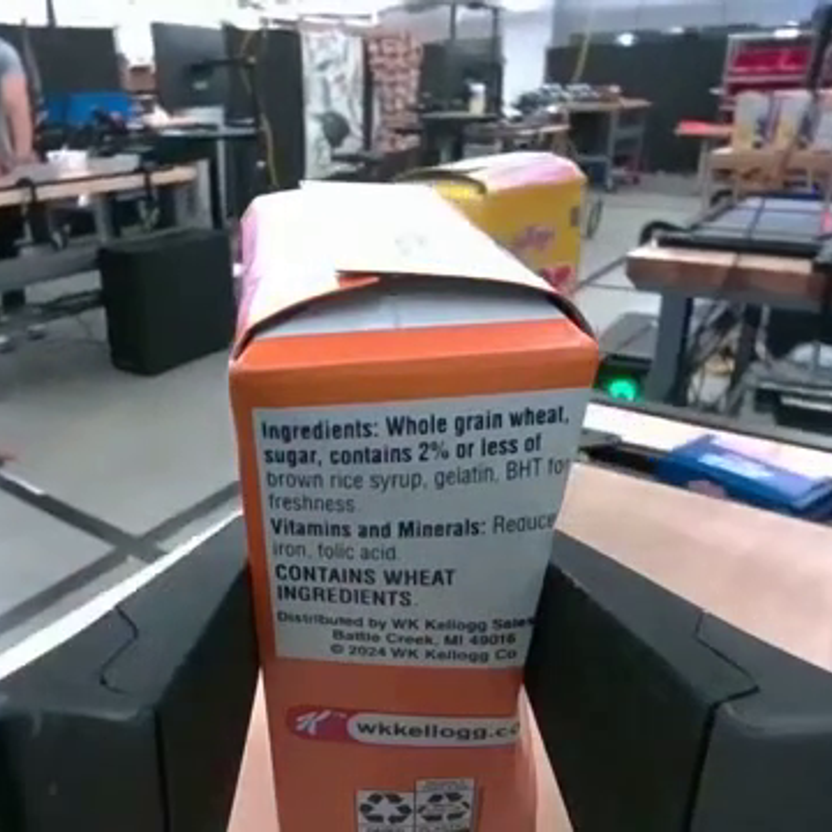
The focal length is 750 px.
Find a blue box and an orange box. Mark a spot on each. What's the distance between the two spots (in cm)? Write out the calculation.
Blue box: pixel (703, 465), depth ≈ 37.1 cm
Orange box: pixel (417, 357), depth ≈ 7.4 cm
Difference across the image ≈ 18.1 cm
Depth difference = 37.1 - 7.4 = 29.7 cm
Total distance = √(difference across the image² + depth difference²) = √(18.1² + 29.7²) = 34.8 cm
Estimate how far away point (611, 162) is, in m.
6.004
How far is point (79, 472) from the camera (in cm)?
254.1
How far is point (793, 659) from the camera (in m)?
0.066
